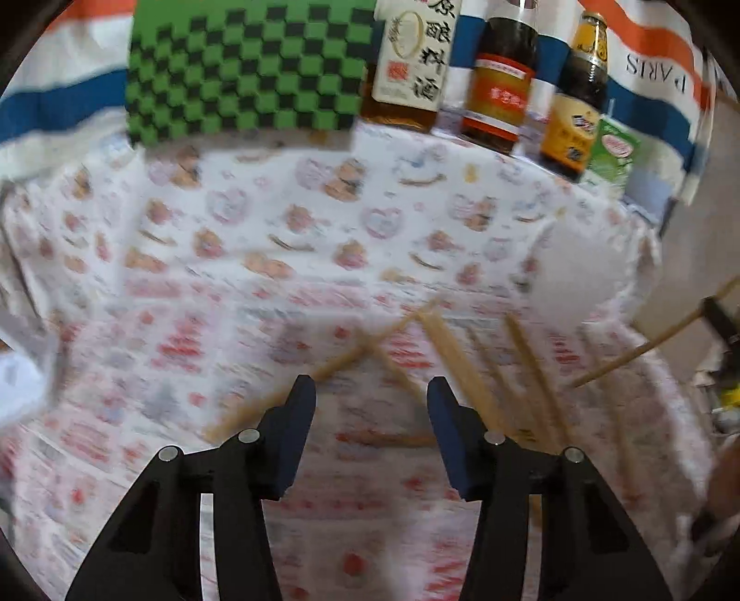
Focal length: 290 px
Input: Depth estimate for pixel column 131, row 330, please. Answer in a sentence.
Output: It's about 180 mm away.
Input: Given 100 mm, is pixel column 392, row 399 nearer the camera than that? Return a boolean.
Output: false
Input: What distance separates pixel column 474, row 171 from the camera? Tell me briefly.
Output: Around 213 mm.
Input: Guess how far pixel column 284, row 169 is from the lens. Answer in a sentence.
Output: The camera is 192 mm from pixel column 284, row 169.
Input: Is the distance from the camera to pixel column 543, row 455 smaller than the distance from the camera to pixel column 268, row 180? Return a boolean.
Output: true
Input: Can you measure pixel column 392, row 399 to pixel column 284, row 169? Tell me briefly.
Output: Roughly 184 mm.
